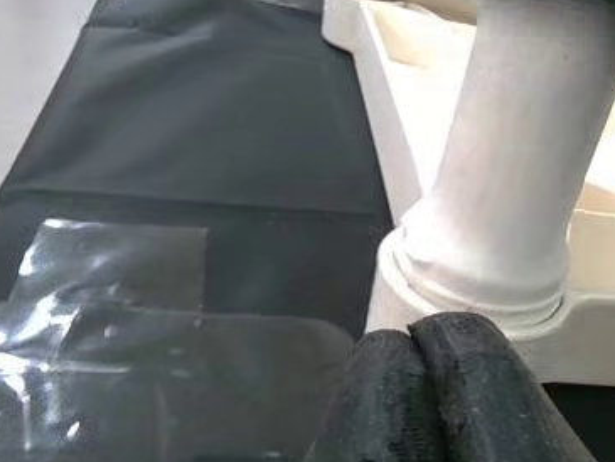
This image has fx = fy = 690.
the surface at (518, 420) depth: 6.5 centimetres.
Euclidean the surface at (144, 110)–the surface at (369, 429): 31.7 centimetres.
point-to-point distance the surface at (403, 51)–the surface at (95, 179): 21.5 centimetres.
the surface at (201, 419) distance from lens: 19.7 centimetres.
distant one of the surface at (74, 268), the surface at (95, 179): The surface at (95, 179).
